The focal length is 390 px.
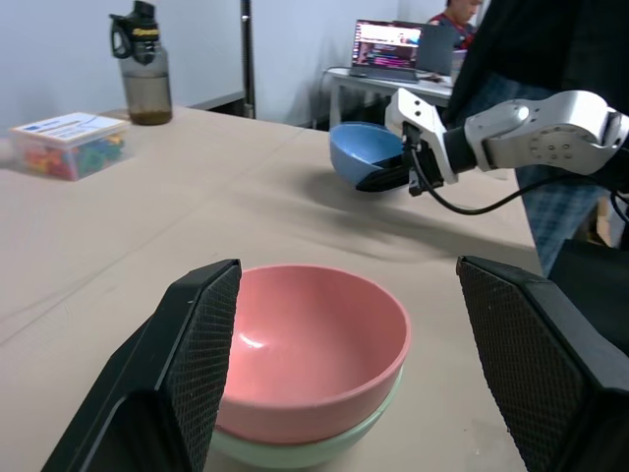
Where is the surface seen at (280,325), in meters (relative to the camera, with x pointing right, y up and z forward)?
(-0.025, -0.063, 0.272)

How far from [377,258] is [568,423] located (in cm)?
33.7

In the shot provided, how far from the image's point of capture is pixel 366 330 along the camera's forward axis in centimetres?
25.0

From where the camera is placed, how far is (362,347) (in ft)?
0.82

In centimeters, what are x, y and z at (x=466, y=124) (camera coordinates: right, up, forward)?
(15.5, 11.6, 40.0)

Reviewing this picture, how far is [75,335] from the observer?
0.28m

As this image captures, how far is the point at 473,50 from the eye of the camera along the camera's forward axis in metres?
0.86

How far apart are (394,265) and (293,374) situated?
0.18 m

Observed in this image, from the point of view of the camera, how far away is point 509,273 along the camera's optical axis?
0.263ft

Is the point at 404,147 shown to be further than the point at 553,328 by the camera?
Yes

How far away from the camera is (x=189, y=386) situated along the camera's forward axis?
65mm

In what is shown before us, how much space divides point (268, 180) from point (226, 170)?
0.233ft

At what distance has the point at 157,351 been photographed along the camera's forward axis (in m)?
0.06

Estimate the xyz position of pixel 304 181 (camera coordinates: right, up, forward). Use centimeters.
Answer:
(-1.8, 7.7, 54.4)

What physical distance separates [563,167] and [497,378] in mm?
357

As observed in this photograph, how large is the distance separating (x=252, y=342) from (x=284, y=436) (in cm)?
9.8

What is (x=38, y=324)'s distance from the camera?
29.1 cm

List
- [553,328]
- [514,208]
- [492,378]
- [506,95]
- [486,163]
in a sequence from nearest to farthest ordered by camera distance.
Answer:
[553,328]
[492,378]
[486,163]
[514,208]
[506,95]

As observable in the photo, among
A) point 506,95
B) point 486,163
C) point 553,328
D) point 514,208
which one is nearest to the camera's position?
point 553,328

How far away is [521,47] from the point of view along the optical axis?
0.81 metres

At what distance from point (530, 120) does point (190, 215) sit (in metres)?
0.37

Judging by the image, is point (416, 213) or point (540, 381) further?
point (416, 213)

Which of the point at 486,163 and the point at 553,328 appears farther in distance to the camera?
the point at 486,163
